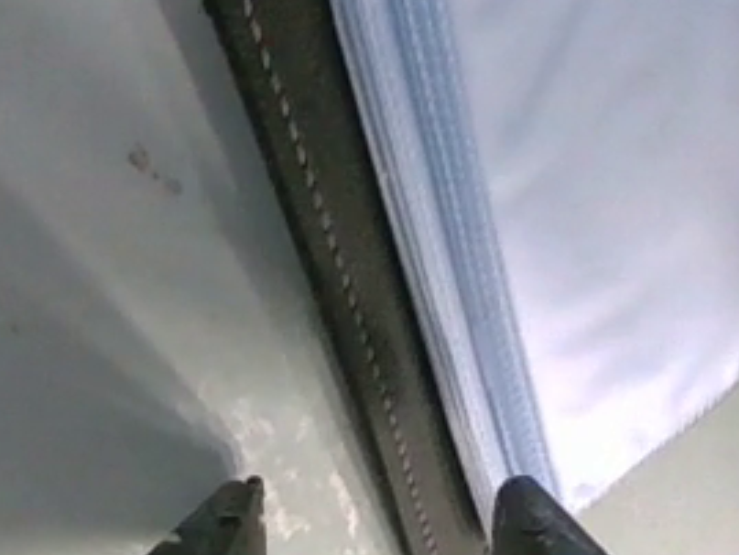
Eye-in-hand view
Operator: 20cm — is point (586, 311) closer than that to the camera?
Robot: yep
Operator: Point (391, 289) is how far from the camera? Measure in centimetres. Round it.
Robot: Around 15cm.
Operator: Range to point (515, 245)? Measure in centimetres. Round it.
Robot: Roughly 15cm from the viewpoint.
Operator: What's the as-the-crow-flies distance from point (314, 20) to point (575, 451)? Measure in centimetres. Round it.
Robot: Roughly 8cm.
Operator: Point (314, 20) and point (168, 493): which is further from the camera?
Robot: That would be point (168, 493).
Operator: Does point (594, 152) or point (575, 451) sit farther from the camera?
Robot: Point (575, 451) is farther.
Operator: need distance point (391, 289) to point (586, 311)
Measure in centimetres. Round it.
Robot: ~3cm
